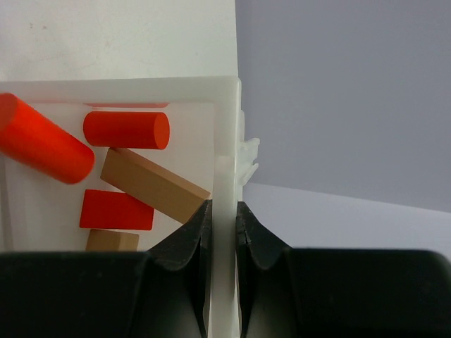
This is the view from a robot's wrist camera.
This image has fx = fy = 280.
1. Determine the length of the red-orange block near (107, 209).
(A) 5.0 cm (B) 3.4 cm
A
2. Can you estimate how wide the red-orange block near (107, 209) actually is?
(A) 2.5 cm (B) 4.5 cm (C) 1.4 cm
A
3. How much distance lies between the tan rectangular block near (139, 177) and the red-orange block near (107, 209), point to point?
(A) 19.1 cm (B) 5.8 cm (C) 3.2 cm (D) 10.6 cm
C
